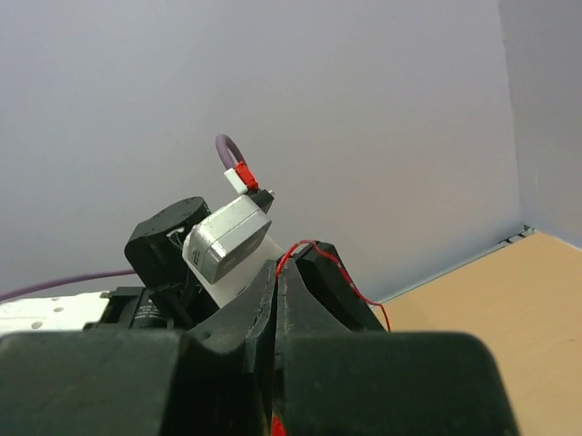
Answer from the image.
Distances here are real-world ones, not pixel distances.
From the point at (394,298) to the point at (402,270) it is 7 cm.
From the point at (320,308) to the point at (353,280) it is 63 cm.
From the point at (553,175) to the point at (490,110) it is 16 cm.
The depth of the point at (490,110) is 63 cm.
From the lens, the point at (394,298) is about 68 cm away.
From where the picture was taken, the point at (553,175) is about 62 cm away.
